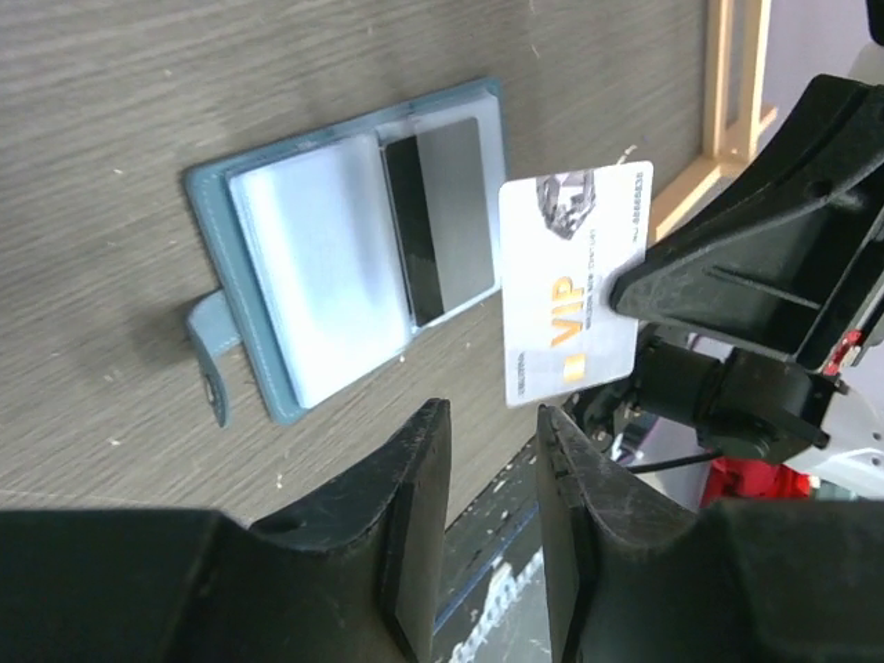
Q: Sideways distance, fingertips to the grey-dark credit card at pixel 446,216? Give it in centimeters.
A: 2.2 centimeters left.
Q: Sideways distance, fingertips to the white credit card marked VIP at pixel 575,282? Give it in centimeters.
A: 2.8 centimeters right.
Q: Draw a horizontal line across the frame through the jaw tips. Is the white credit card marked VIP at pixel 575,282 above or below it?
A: Above.
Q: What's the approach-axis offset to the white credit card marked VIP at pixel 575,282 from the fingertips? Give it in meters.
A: Approx. 0.061 meters.
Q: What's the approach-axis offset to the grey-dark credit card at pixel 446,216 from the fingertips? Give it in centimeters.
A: Approx. 13.3 centimeters.
